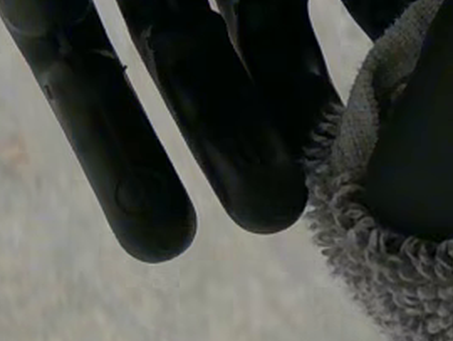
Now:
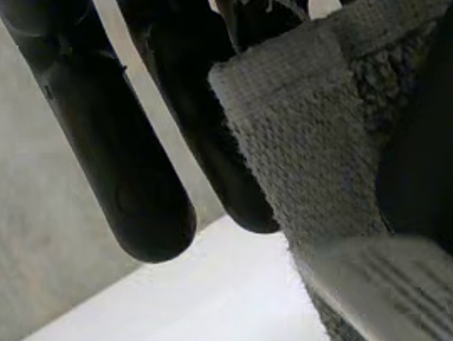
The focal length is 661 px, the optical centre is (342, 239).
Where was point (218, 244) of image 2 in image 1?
out of view
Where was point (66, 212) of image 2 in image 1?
out of view
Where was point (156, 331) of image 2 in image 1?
out of view
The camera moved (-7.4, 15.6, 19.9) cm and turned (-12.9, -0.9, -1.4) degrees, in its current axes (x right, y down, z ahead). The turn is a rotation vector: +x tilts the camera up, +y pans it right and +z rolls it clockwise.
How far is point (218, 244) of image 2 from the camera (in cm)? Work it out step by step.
Match in image 1: out of view, so can't triangulate
Depth by eye ≈ 48.0 cm
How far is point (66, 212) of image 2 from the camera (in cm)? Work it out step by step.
Match in image 1: out of view, so can't triangulate
Depth by eye ≈ 51.4 cm
